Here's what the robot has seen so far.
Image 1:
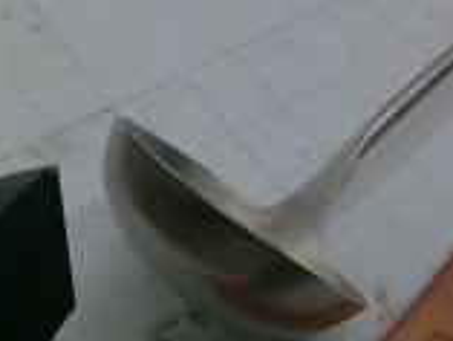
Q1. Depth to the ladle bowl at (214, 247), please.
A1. 11.7 centimeters.

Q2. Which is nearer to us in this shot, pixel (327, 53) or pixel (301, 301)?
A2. Pixel (301, 301).

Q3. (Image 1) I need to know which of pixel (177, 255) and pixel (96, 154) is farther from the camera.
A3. Pixel (96, 154).

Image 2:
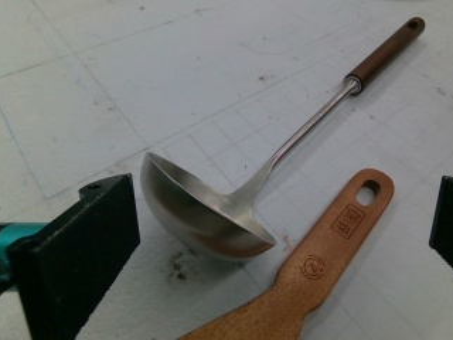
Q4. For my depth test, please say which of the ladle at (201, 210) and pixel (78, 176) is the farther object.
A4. Pixel (78, 176).

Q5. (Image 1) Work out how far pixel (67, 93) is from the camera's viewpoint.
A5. 21.2 centimeters.

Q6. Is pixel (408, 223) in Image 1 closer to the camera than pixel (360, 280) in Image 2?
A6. No.

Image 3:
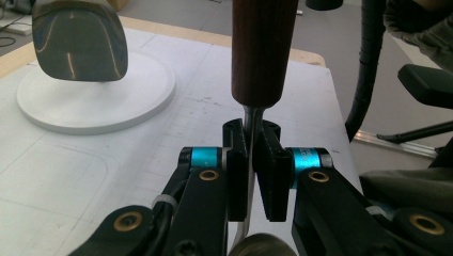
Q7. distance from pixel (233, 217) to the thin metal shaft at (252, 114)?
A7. 3.9 centimeters.

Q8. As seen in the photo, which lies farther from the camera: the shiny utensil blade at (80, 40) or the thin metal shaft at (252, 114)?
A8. The shiny utensil blade.

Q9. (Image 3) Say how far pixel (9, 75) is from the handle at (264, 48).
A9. 43.1 centimeters.

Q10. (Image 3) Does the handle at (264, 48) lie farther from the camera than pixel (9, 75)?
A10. No.

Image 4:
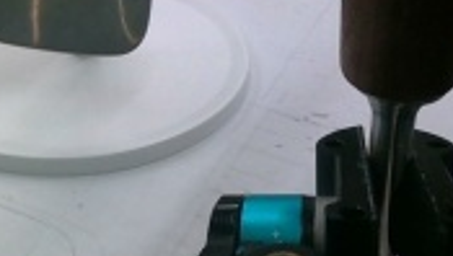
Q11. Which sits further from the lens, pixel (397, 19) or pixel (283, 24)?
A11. Pixel (283, 24).

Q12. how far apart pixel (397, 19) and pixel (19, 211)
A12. 25.2 centimeters.

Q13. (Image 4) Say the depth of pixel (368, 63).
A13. 8.6 centimeters.

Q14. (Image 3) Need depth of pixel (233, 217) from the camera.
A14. 8.3 centimeters.

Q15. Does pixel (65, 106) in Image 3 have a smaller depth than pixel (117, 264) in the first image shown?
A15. No.

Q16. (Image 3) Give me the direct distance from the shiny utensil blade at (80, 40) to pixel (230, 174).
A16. 23.8 centimeters.

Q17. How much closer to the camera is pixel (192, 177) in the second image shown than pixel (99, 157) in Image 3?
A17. 8.4 centimeters.

